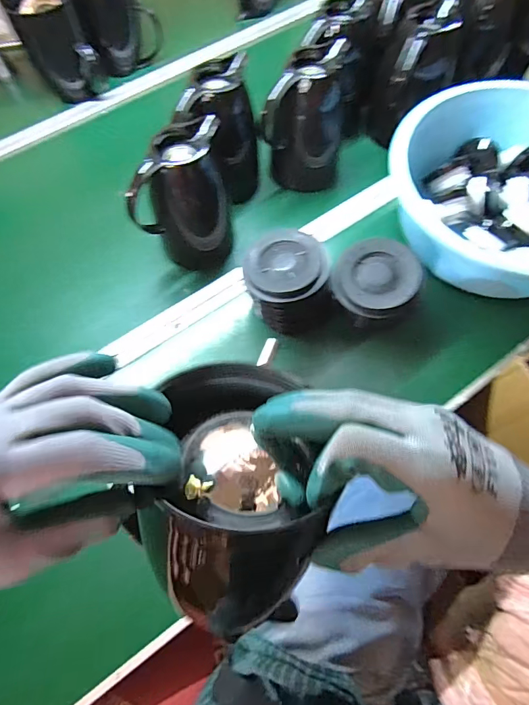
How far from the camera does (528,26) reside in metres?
0.881

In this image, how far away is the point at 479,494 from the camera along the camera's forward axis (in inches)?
8.10

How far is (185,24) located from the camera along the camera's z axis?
87.5cm

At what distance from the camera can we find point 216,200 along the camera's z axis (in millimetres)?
606

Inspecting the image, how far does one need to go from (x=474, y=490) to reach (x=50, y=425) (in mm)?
203

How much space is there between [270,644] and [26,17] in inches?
41.16

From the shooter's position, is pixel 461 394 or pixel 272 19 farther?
pixel 272 19

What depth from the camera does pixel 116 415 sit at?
21.3 cm

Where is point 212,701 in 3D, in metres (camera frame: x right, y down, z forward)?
(-0.056, 0.369, 0.452)

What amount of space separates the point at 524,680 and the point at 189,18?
47.45 inches

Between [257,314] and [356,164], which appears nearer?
[257,314]

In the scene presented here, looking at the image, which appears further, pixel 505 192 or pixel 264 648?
pixel 505 192

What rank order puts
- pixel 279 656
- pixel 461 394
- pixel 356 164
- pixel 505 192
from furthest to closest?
pixel 356 164, pixel 505 192, pixel 461 394, pixel 279 656

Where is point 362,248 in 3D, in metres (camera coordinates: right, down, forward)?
(0.141, -0.153, 0.603)

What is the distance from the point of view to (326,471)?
0.706 feet

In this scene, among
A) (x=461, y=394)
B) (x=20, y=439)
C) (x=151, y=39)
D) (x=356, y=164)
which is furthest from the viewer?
(x=151, y=39)

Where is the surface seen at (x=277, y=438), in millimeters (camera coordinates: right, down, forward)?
(7, 49, 243)

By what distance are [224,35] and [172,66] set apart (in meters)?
0.137

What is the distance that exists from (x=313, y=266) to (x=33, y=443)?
17.59 inches

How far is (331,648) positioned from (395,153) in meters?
0.628

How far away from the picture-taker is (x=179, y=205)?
582 millimetres

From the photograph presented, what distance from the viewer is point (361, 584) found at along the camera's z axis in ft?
1.375

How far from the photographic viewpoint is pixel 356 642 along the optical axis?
1.345ft
